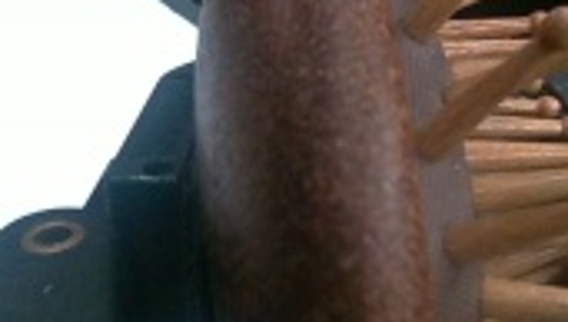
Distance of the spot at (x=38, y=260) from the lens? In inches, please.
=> 2.9 in
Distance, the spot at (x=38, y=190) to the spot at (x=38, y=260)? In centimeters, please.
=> 29.5 cm
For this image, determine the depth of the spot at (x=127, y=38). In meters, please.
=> 0.473 m
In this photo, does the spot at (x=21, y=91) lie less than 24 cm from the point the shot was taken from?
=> no
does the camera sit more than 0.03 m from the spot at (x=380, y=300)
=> yes
